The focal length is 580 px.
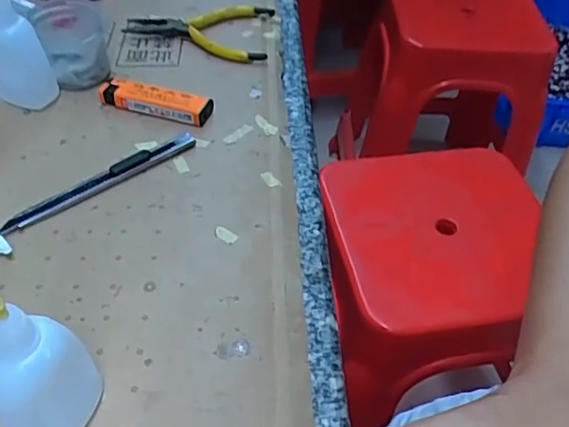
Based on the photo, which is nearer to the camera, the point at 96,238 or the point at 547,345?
the point at 547,345

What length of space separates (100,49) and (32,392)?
0.295m

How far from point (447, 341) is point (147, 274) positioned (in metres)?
0.421

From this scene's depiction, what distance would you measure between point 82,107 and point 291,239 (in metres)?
0.201

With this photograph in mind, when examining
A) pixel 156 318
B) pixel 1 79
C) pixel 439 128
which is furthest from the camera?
pixel 439 128

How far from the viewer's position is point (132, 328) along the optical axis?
0.295 metres

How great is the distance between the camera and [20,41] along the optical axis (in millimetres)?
403

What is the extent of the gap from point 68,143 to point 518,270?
1.646 feet

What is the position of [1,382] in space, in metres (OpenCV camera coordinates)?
(-0.108, 0.064, 0.217)

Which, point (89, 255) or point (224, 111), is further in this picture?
point (224, 111)

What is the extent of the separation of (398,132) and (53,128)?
84.2cm

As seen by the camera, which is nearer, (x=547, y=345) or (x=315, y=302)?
(x=547, y=345)

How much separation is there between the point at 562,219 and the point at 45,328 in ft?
0.847

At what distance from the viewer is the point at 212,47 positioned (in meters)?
0.486

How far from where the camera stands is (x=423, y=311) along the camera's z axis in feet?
2.065

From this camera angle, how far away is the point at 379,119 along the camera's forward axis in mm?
1107

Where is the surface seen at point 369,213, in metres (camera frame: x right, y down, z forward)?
(0.104, 0.001, 0.717)

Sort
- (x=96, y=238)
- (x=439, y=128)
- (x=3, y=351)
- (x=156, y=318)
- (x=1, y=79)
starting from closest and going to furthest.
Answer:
(x=3, y=351)
(x=156, y=318)
(x=96, y=238)
(x=1, y=79)
(x=439, y=128)

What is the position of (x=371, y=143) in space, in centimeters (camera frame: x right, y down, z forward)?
(17.1, -13.9, 116.1)

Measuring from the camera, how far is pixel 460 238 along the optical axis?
708mm

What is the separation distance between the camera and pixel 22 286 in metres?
0.312

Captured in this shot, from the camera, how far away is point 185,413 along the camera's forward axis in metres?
0.265

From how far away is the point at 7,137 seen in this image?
40.3 cm
